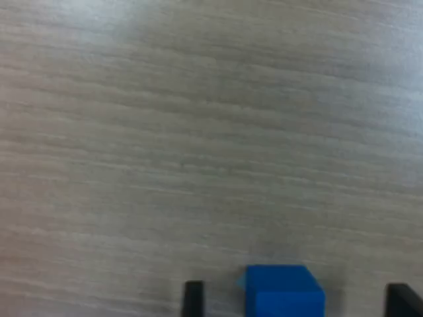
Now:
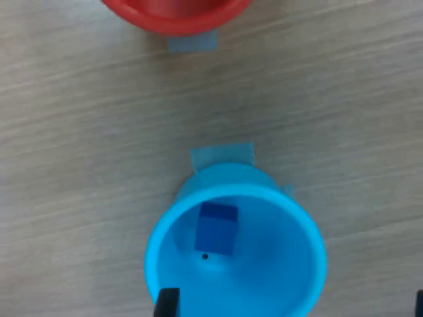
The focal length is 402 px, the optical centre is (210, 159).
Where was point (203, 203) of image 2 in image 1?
out of view
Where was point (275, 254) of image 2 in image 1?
out of view
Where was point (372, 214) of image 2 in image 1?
out of view
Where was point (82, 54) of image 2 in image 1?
out of view
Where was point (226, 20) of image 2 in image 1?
out of view
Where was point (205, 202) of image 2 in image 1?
out of view
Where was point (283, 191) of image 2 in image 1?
out of view
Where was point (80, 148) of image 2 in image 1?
out of view
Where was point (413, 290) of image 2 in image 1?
out of view
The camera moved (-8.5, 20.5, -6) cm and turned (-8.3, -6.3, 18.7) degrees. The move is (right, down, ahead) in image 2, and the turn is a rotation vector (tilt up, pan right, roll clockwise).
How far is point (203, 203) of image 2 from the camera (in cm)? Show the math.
Same point in image 1: out of view, so can't triangulate
Depth by eye ≈ 27.9 cm
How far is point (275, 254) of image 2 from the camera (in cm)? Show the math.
Same point in image 1: out of view, so can't triangulate
Depth by eye ≈ 27.8 cm
